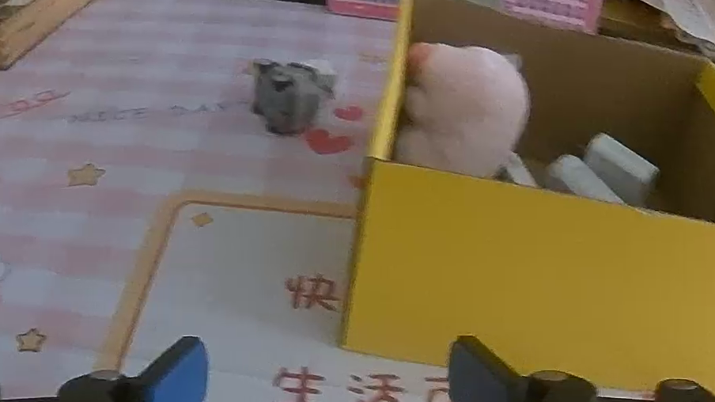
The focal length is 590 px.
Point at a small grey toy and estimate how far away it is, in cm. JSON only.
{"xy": [289, 92], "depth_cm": 42.8}
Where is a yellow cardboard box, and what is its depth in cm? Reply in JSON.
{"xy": [690, 286], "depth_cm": 23.0}
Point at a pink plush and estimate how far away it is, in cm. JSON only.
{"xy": [465, 96], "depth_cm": 34.1}
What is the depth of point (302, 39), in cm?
59.2
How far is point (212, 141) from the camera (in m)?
0.436
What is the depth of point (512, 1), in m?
0.634
